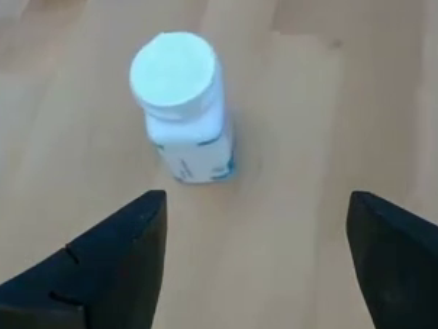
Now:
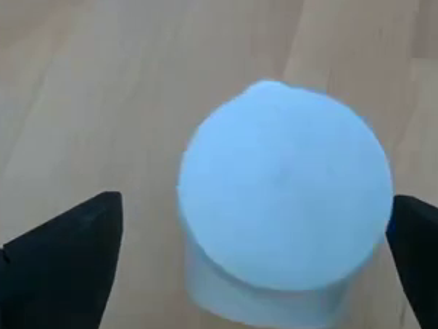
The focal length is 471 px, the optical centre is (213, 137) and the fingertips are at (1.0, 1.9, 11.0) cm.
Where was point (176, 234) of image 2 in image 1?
[151, 166]
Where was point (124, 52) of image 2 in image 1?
[101, 53]
